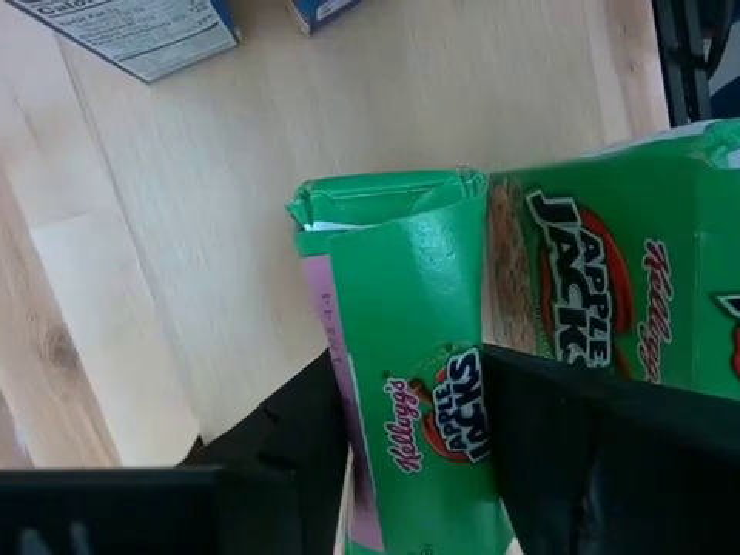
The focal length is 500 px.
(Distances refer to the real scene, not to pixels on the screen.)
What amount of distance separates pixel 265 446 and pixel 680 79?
27.6cm

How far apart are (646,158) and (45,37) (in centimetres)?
25.5

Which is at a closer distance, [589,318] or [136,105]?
[589,318]

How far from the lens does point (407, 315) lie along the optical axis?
3.11 inches

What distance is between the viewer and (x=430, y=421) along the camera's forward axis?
83mm

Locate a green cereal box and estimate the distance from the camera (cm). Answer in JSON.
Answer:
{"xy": [404, 309], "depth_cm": 7.9}

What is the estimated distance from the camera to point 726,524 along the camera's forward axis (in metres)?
0.04

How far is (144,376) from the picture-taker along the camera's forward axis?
0.26 metres

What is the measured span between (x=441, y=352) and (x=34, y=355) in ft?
0.81

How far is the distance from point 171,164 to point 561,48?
0.17 meters

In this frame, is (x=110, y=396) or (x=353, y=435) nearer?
(x=353, y=435)

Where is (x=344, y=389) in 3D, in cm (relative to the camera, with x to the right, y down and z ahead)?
(-0.4, 1.9, 8.4)

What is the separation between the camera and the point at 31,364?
0.25 metres

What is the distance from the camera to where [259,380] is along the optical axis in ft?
0.71

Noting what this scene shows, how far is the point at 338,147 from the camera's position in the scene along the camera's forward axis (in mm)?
204

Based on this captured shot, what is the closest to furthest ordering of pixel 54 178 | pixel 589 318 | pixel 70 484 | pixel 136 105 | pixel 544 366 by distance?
pixel 70 484, pixel 544 366, pixel 589 318, pixel 136 105, pixel 54 178

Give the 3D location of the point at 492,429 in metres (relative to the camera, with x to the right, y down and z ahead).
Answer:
(0.022, 0.027, 0.088)

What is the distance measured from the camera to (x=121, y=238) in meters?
0.24
